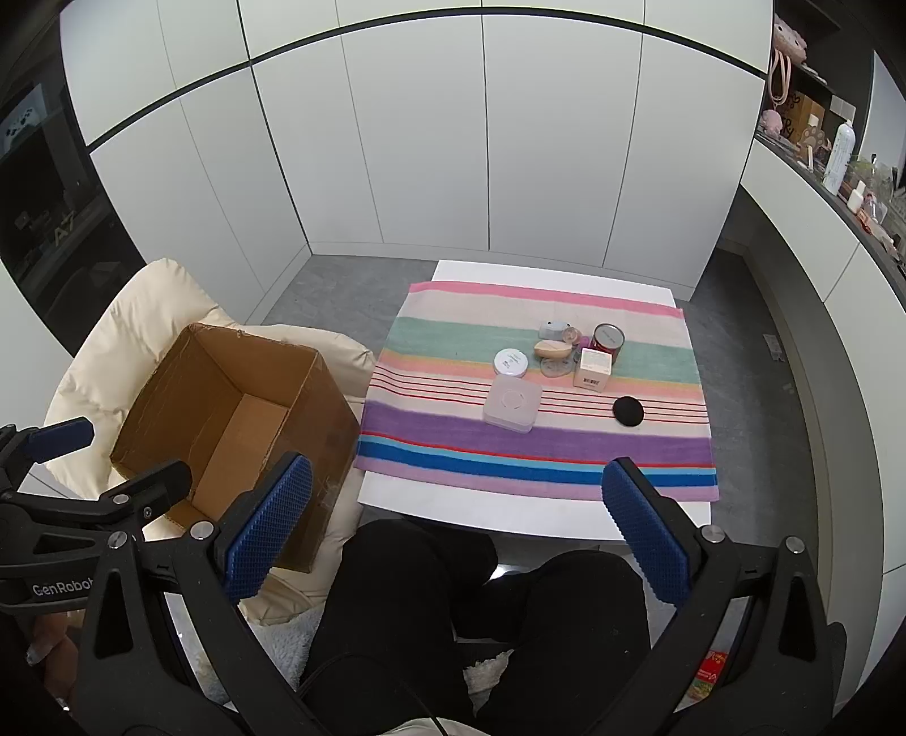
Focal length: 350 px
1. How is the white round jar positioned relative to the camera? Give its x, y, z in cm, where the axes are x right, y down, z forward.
9.3, 0.6, 57.5
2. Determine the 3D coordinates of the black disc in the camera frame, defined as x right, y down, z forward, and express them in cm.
28.4, 8.9, 51.2
